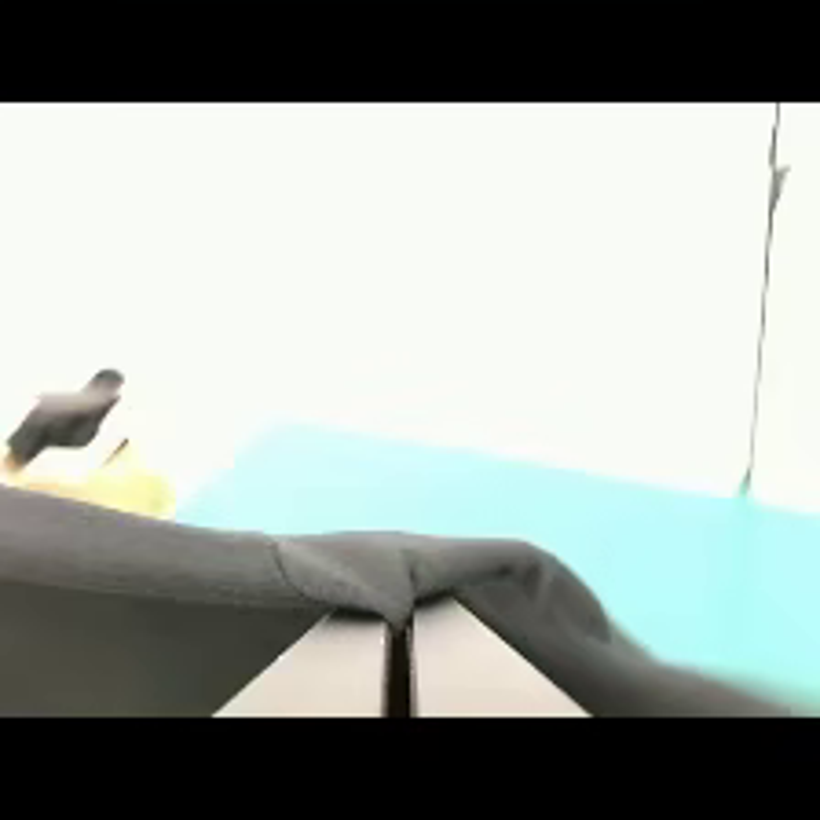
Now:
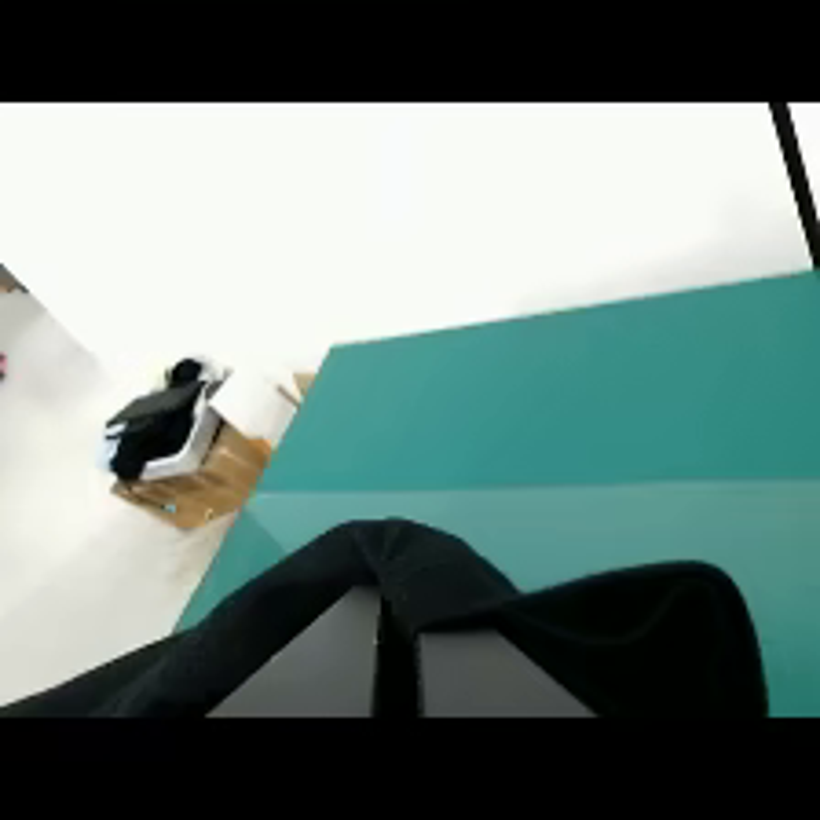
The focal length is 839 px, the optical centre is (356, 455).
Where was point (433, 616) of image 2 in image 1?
on the gripper
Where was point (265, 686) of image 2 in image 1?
on the gripper
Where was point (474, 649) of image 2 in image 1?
on the gripper
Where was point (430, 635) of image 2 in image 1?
on the gripper
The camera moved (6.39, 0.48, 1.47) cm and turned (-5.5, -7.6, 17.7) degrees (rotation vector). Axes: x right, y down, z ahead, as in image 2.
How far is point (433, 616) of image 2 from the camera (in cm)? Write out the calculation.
In image 1: it moves with the camera, so can't triangulate
Depth by eye: about 16.2 cm
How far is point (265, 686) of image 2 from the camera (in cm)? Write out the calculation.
In image 1: it moves with the camera, so can't triangulate
Depth by eye: about 13.7 cm
